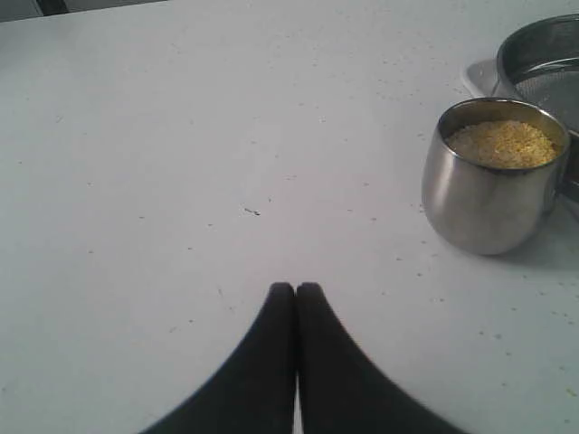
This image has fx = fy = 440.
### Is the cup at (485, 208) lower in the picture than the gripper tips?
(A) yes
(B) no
B

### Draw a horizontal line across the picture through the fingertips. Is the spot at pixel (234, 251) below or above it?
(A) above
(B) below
A

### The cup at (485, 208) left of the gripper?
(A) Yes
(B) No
B

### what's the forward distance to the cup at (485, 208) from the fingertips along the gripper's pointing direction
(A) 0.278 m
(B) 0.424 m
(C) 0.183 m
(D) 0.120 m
D

